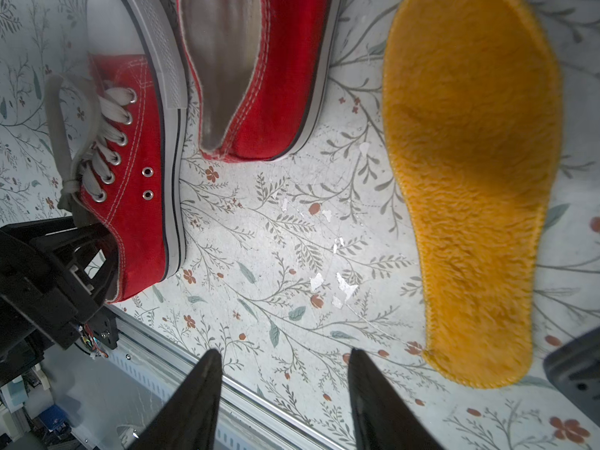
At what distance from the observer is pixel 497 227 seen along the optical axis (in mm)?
148

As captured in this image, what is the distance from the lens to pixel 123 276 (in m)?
0.22

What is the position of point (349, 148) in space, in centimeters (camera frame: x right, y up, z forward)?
(3.4, 5.0, 17.8)

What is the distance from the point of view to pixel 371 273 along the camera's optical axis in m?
0.20

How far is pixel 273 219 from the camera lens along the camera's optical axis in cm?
21.9

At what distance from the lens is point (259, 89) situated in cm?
13.0

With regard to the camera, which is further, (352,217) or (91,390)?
(91,390)

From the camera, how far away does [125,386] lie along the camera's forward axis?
0.45 metres

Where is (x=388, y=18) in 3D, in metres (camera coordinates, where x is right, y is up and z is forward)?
(0.052, 0.114, 0.150)

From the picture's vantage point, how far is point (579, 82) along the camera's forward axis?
13.2cm

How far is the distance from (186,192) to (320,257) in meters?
0.15

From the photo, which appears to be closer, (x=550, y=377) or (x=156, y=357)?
(x=550, y=377)

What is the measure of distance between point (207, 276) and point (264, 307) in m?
0.07

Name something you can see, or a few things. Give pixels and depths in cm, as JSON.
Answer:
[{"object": "fuzzy yellow-orange insole", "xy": [475, 195], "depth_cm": 14.9}]

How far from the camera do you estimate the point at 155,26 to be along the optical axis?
0.17 m

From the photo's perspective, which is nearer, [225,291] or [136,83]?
[136,83]

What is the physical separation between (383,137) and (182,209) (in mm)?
204

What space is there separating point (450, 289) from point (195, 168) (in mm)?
226
